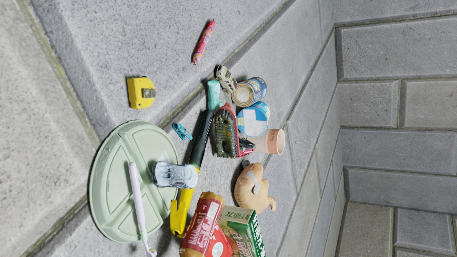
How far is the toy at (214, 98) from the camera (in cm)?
84.6
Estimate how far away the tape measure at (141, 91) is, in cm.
60.6
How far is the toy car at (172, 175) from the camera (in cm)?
63.4
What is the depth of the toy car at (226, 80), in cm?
89.3
